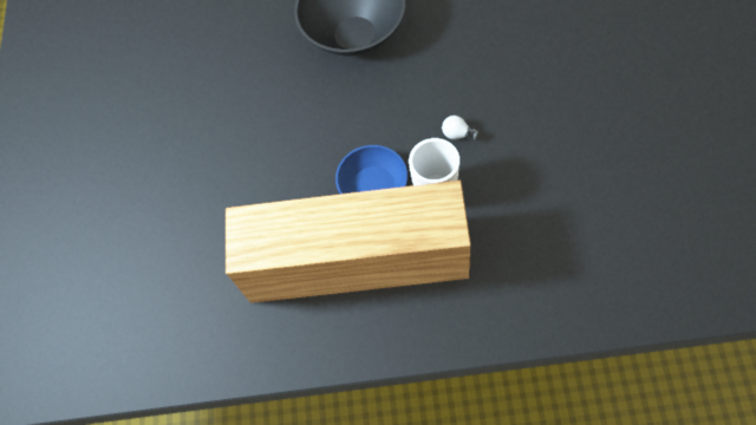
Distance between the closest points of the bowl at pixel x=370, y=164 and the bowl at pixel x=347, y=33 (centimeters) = 11.8
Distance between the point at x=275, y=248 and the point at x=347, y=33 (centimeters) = 34.9
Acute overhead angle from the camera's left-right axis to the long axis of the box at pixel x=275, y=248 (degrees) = 5
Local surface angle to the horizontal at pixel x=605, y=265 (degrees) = 0
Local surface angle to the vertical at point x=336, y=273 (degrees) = 0
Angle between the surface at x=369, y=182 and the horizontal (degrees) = 0
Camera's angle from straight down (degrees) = 25
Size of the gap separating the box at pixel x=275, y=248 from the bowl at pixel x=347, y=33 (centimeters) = 20.6
